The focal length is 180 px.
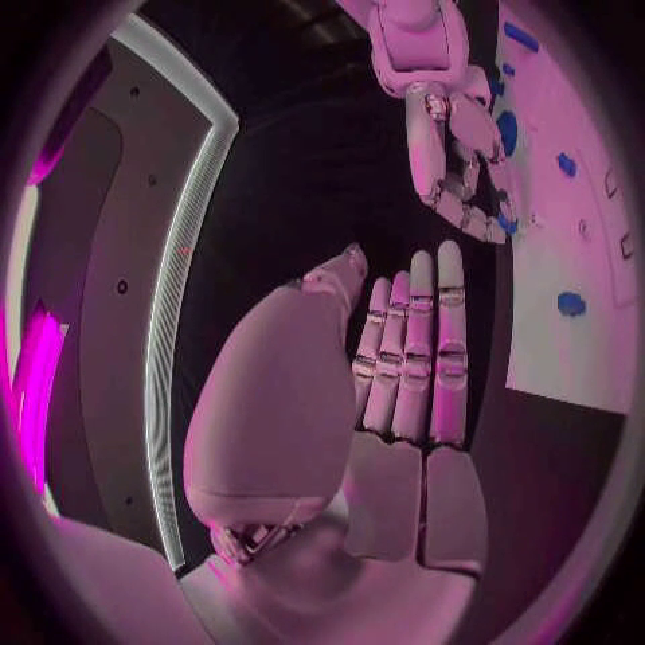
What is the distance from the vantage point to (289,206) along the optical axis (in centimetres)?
74.0

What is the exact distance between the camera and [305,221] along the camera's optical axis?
686 millimetres

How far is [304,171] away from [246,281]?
49.1 centimetres

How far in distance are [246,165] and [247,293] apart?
78.4 centimetres

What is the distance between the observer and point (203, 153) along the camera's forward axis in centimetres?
105.0

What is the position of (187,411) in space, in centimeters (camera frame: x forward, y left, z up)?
(95.3, 91.0, -47.5)

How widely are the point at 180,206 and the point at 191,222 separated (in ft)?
0.457

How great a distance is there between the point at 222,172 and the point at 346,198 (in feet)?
4.050

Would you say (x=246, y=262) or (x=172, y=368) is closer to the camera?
(x=246, y=262)

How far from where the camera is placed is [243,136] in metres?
1.129

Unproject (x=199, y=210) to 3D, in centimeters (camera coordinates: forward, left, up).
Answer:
(114.1, 98.8, 70.8)

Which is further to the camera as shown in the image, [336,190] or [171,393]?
[171,393]

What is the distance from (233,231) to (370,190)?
0.758m

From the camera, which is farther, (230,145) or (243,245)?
(230,145)

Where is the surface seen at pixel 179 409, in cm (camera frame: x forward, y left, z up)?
(101.7, 105.2, -50.4)

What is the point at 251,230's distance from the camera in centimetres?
83.3

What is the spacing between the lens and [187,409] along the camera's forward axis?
95.4 centimetres

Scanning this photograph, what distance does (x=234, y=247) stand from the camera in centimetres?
88.2

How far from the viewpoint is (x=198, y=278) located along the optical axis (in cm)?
104.8

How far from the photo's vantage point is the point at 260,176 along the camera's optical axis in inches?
35.02

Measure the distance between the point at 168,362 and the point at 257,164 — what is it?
4.344ft

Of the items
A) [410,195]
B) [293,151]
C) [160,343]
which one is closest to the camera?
[410,195]

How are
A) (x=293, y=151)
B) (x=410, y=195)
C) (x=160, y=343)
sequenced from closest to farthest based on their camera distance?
(x=410, y=195) < (x=293, y=151) < (x=160, y=343)
